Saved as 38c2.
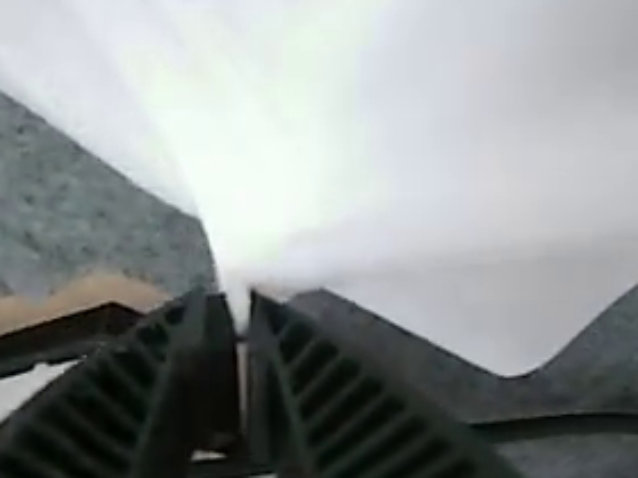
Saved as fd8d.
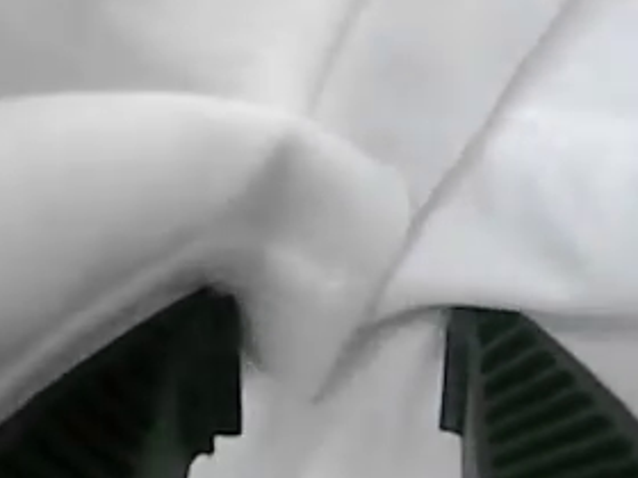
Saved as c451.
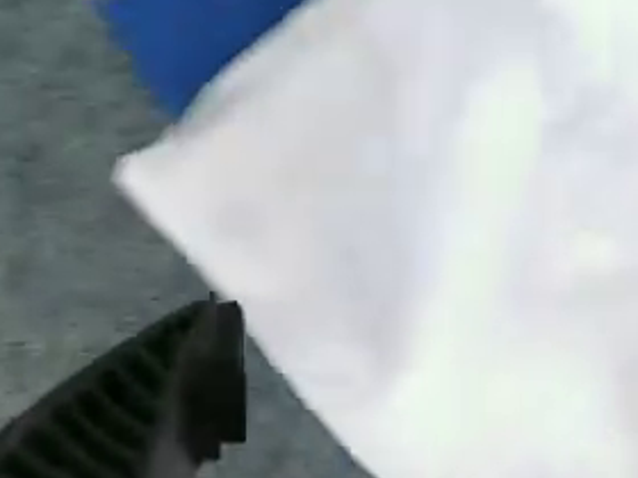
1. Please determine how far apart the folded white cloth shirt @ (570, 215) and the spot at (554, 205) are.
4 millimetres
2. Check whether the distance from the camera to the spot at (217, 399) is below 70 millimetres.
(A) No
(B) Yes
A
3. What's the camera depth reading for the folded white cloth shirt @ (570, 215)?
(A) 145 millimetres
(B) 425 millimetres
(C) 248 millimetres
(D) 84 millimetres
C
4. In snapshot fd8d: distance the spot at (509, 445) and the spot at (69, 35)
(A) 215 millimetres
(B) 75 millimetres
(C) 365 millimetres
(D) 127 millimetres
B
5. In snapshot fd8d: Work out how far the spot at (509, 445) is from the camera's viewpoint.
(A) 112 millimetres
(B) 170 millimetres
A
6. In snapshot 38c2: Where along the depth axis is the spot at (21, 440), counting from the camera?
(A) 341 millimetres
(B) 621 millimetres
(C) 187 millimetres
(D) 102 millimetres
D
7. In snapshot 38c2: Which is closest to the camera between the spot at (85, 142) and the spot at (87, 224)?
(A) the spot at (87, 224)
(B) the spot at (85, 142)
B
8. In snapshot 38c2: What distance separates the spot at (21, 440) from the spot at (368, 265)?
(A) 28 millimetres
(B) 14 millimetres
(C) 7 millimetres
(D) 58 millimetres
D
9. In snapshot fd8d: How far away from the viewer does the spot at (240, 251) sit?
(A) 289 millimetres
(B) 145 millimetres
B
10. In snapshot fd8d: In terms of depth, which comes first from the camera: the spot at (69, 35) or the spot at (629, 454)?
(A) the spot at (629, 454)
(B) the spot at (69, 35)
A
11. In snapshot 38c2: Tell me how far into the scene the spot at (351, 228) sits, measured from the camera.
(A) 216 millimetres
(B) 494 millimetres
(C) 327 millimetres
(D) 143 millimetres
D
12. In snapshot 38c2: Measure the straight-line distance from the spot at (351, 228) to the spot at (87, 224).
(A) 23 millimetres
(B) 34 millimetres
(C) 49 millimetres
C
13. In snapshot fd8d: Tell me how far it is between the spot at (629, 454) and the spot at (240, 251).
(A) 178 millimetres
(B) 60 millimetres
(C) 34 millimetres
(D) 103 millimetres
B
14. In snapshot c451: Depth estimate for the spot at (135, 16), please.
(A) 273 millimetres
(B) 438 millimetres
A
